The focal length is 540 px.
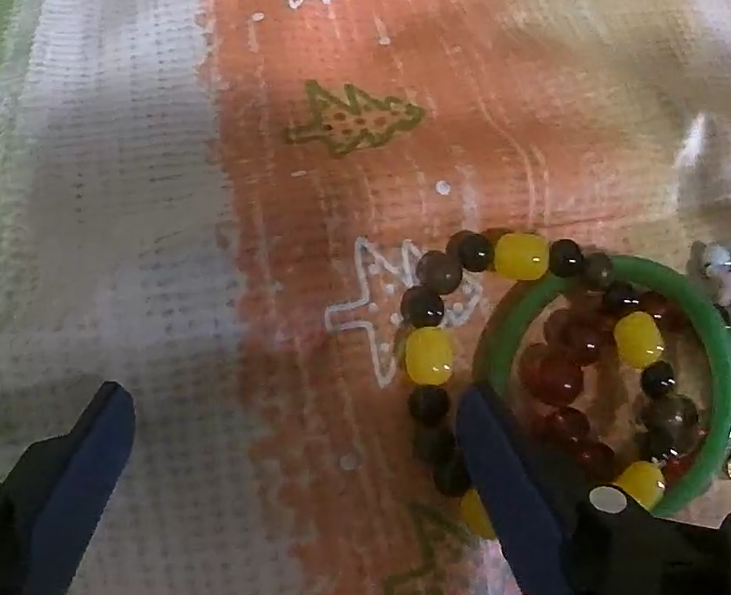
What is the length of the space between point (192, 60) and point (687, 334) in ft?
0.578

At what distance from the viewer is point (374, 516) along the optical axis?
0.381 ft

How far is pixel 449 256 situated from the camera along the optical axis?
0.135 metres

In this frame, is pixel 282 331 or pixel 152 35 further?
pixel 152 35

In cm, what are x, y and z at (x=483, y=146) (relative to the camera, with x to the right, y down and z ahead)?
(3.4, -4.2, 14.4)

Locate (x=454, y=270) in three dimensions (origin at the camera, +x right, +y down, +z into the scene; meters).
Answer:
(0.022, -0.007, 0.134)

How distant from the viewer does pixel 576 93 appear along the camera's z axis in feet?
0.525

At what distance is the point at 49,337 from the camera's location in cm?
10.8

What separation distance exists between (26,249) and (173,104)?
0.202ft

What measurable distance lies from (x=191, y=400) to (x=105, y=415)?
0.081ft

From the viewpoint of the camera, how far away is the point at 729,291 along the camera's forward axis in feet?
0.458

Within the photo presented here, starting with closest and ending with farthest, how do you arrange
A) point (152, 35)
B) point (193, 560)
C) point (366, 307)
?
point (193, 560) → point (366, 307) → point (152, 35)

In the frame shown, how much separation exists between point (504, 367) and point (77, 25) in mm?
176

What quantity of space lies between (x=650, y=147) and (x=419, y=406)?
0.364 ft

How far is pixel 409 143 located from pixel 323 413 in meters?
0.077

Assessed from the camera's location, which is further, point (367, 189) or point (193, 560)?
point (367, 189)

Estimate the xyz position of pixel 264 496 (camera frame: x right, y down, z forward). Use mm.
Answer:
(-22, 45, 114)

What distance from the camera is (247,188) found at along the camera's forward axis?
13.4 centimetres

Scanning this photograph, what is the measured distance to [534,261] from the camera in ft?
0.422

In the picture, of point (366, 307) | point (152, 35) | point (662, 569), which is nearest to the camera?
point (662, 569)

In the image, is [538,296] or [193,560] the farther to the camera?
[538,296]

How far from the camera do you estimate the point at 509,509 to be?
89 millimetres

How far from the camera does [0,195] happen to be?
125mm
